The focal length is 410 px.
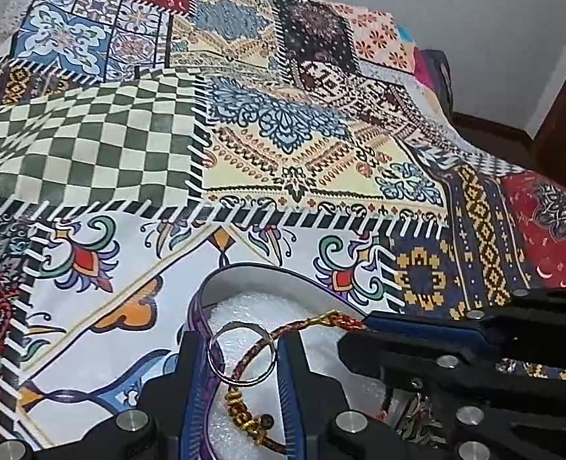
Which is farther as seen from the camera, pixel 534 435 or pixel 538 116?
pixel 538 116

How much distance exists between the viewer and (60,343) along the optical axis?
15.1 centimetres

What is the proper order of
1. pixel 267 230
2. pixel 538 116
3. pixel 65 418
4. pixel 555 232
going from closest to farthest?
pixel 65 418
pixel 267 230
pixel 555 232
pixel 538 116

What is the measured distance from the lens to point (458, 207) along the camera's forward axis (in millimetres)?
285

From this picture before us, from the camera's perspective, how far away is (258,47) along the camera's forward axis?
1.842ft

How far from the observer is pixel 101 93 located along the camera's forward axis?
0.836 ft

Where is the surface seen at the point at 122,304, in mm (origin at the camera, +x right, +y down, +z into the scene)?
(-73, 34, 174)

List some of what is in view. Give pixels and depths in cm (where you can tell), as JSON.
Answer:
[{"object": "patchwork bedspread", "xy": [175, 134], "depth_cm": 24.5}, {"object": "round purple-rimmed box", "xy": [202, 309], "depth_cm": 16.4}, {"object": "silver ring", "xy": [215, 353]}, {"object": "braided red-and-gold cord bracelet", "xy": [290, 329]}]

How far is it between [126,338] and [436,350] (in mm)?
126

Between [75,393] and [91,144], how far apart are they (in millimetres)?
144

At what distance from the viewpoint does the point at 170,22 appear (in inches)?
21.05

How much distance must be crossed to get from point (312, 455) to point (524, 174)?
0.434m

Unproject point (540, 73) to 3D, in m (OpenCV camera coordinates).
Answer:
(1.376, -0.823, 1.706)

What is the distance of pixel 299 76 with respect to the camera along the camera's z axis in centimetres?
56.5

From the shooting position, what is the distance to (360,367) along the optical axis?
13.8 centimetres

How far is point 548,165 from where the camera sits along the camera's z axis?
1806 millimetres

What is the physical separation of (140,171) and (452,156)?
27.3 centimetres

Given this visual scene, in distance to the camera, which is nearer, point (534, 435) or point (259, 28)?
point (534, 435)
